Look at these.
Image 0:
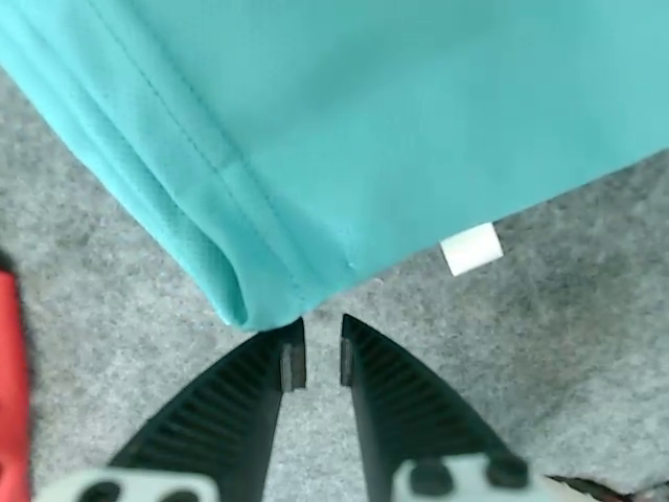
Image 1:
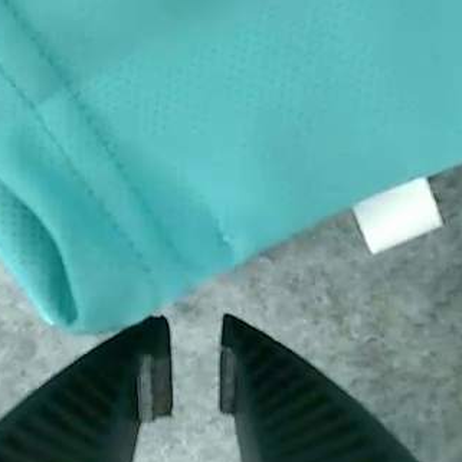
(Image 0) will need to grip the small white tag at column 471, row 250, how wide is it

1.5 centimetres

